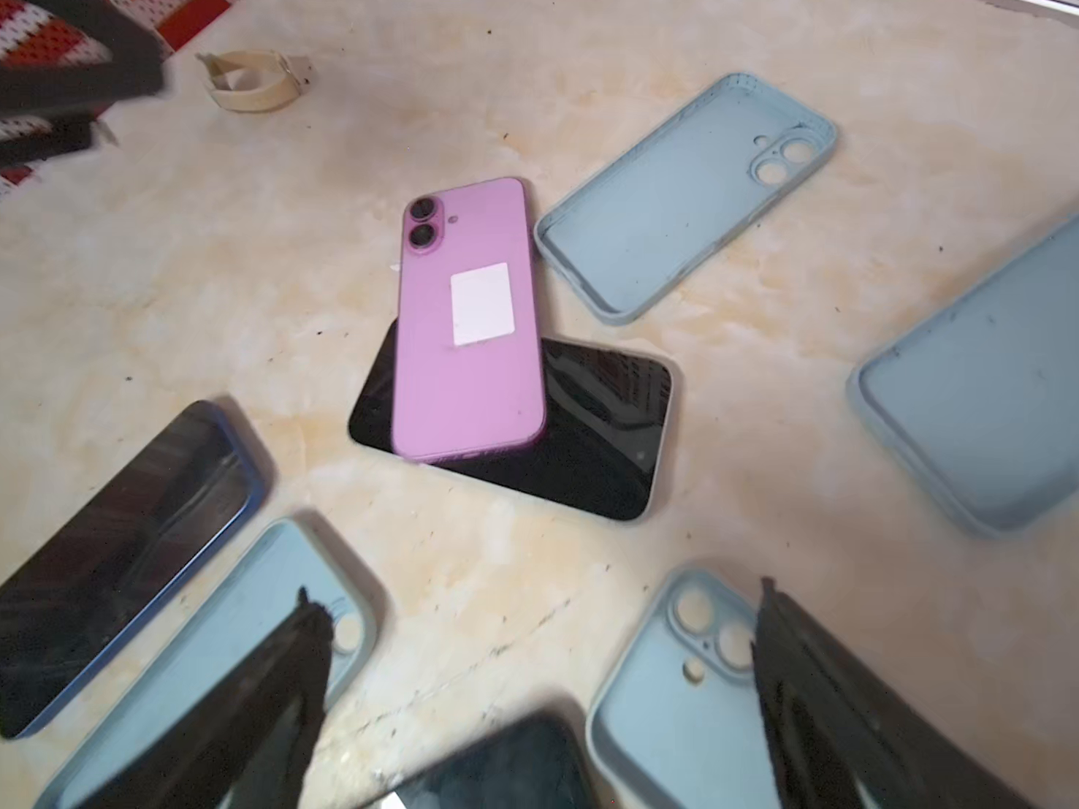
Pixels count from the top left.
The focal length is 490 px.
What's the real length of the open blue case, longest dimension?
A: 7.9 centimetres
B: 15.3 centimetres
B

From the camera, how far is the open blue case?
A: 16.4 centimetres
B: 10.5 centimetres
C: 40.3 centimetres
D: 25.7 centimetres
D

